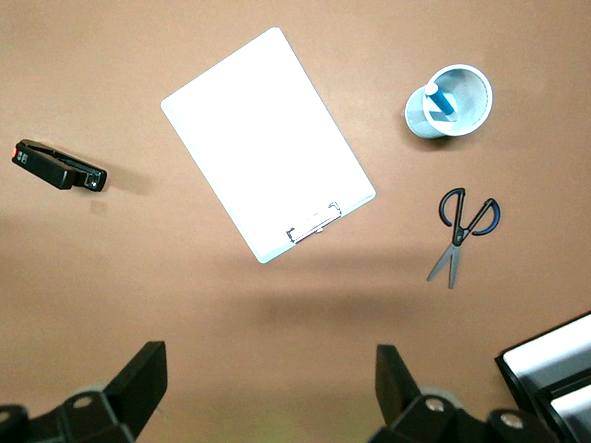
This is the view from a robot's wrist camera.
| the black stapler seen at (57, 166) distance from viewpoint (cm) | 50.9 |
